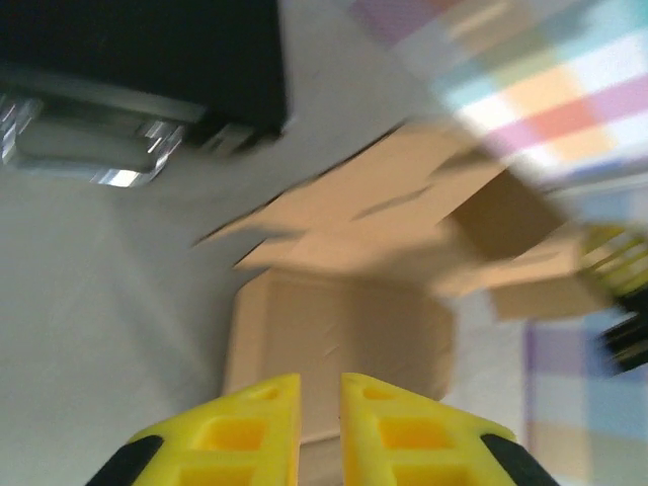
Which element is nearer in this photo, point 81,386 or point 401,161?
point 401,161

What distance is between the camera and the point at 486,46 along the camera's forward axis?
0.541m

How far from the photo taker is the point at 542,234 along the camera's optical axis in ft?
0.704

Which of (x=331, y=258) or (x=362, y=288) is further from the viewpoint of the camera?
(x=362, y=288)

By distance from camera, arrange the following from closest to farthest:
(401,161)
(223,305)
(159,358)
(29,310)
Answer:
(401,161)
(29,310)
(159,358)
(223,305)

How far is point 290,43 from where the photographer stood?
0.439m

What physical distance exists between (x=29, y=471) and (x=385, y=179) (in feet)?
0.921

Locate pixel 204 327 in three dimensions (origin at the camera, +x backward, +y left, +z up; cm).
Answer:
(-33.3, 9.6, -7.0)

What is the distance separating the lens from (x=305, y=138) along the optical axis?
437 millimetres

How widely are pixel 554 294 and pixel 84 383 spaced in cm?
35.7

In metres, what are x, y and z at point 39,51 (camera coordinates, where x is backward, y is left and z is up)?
(-0.220, 0.155, 0.108)

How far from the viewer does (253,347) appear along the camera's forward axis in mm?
346

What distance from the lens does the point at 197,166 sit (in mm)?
347

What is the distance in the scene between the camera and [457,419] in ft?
0.222

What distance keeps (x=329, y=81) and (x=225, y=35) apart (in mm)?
194

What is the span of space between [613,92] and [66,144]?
0.705 meters

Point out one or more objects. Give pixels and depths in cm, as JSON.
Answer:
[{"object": "box", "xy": [334, 334], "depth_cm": 41.4}]

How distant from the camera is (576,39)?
1.679ft
